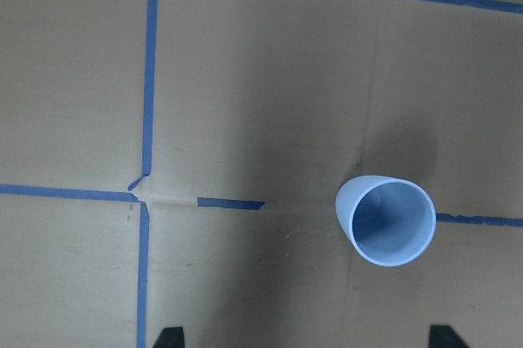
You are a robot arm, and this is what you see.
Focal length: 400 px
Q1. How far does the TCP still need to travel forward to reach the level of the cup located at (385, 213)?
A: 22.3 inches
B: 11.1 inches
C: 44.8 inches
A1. B

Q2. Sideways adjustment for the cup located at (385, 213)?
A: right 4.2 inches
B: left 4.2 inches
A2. A

